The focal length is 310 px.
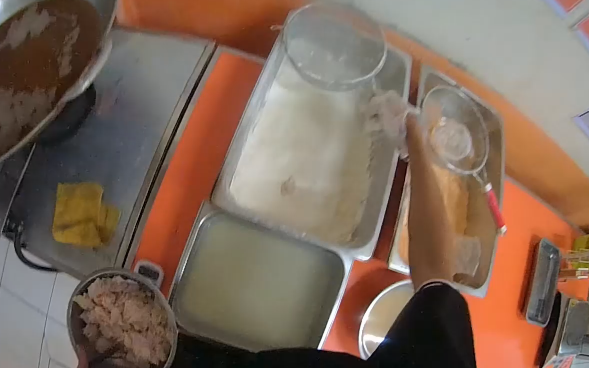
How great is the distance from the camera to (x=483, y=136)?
70.6 centimetres

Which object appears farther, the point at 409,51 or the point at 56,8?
the point at 409,51

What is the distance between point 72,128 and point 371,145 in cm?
74.3

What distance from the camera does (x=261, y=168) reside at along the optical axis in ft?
2.292

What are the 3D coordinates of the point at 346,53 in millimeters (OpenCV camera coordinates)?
(130, -311, 684)

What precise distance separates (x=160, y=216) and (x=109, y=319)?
0.286m

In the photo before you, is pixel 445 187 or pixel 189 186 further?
pixel 445 187

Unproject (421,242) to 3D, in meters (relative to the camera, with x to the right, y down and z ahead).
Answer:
(0.185, 0.082, 0.411)

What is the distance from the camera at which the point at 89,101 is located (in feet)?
2.086

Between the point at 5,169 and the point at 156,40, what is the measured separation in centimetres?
54.1

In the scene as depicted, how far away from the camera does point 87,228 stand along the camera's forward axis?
21.86 inches

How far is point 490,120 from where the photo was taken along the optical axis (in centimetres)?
75.0

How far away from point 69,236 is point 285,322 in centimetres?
52.3

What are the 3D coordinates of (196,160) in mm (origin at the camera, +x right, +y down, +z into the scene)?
(-221, -54, 673)

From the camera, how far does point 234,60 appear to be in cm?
75.2

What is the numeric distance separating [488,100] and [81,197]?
1.115 meters

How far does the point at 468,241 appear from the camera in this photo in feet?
2.128

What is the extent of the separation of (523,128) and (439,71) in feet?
1.128

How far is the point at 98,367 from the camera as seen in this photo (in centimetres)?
33.9

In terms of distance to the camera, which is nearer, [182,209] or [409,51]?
[182,209]

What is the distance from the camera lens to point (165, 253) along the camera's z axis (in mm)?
608
